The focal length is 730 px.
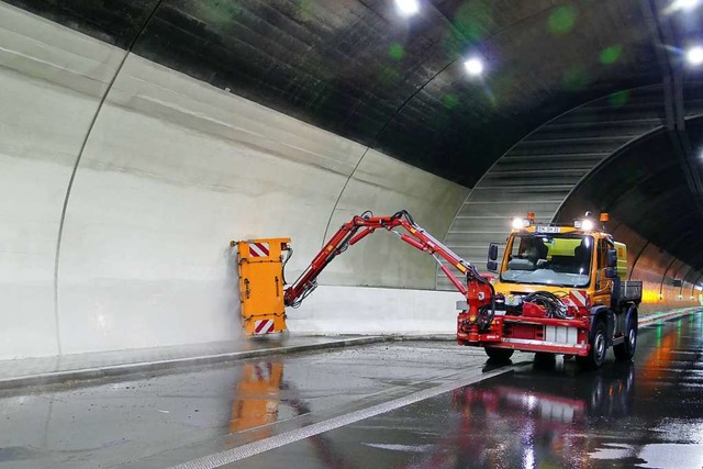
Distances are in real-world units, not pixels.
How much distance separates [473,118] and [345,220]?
480 centimetres

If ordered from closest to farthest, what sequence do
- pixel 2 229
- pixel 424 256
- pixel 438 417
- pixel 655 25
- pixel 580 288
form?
pixel 438 417 < pixel 2 229 < pixel 580 288 < pixel 655 25 < pixel 424 256

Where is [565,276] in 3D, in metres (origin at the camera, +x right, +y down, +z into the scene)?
(3.97, 0.77, 13.64)

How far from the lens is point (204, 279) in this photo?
15094mm

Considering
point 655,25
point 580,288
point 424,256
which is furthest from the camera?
point 424,256

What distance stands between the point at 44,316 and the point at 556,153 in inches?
659

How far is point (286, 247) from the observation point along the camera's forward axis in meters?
16.1

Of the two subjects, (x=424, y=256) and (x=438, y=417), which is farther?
(x=424, y=256)

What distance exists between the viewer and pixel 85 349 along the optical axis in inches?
487

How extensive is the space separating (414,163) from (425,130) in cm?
124

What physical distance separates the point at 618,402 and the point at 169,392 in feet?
19.5

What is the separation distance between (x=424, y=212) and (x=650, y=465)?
16.6m

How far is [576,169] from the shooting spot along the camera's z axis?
2273cm

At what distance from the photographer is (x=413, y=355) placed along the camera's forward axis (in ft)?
49.7

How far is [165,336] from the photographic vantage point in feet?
46.1

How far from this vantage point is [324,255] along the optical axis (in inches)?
639

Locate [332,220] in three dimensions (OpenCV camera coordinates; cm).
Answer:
(-49, -36, 1867)

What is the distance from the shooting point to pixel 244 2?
1174 cm

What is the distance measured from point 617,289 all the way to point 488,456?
9102mm

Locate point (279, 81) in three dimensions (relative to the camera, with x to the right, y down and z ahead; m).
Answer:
(-1.38, -2.94, 14.14)

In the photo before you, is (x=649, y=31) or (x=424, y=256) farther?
(x=424, y=256)

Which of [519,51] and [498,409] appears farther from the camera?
[519,51]

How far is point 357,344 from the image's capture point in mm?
17000
